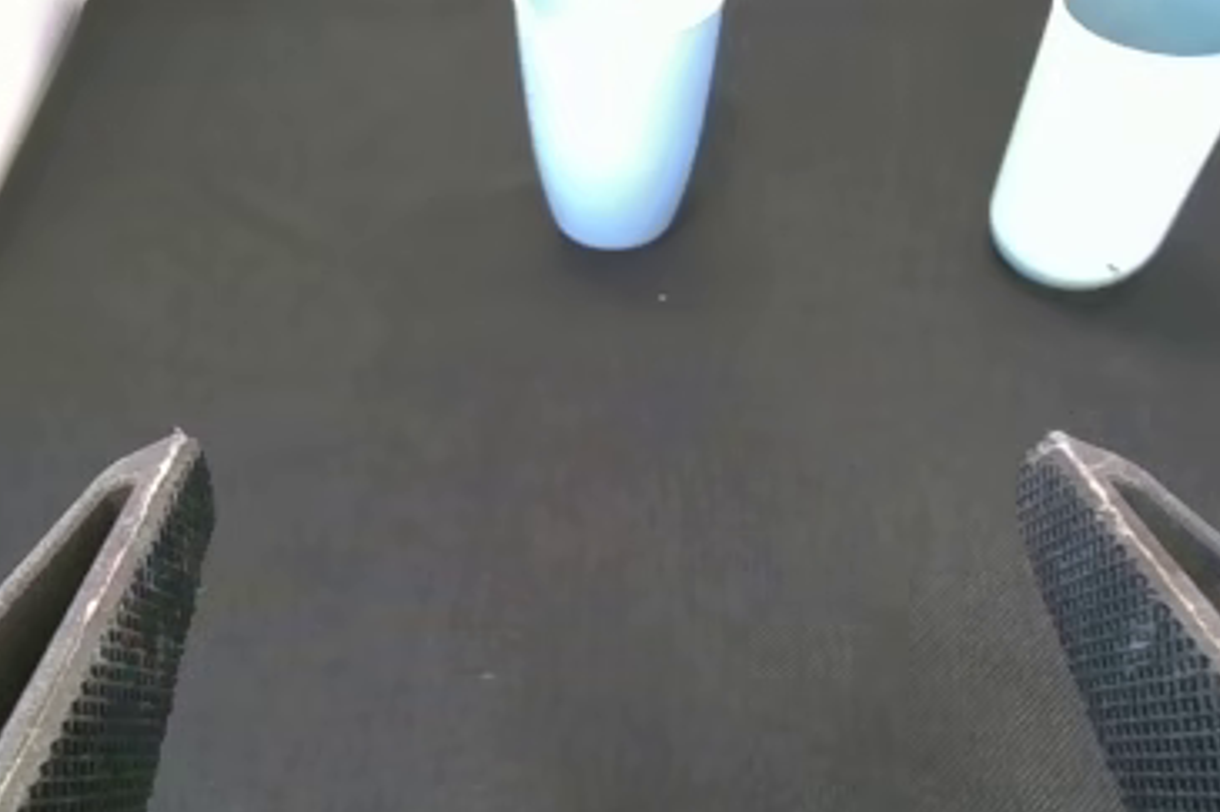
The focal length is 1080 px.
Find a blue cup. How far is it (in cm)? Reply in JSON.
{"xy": [620, 8], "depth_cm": 43.5}
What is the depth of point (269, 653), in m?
0.355
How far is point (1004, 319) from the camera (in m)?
0.424
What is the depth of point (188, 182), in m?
0.517
